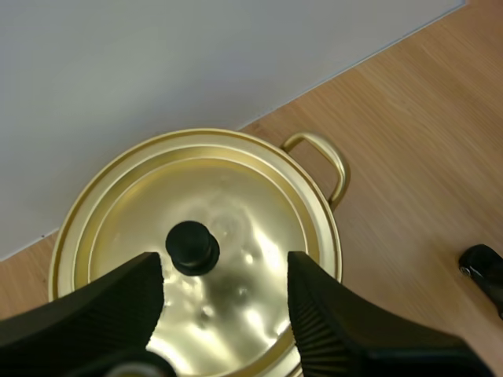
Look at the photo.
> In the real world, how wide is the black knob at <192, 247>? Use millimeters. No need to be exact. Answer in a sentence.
To grasp the black knob at <192, 247>, the gripper must open about 25 millimetres.
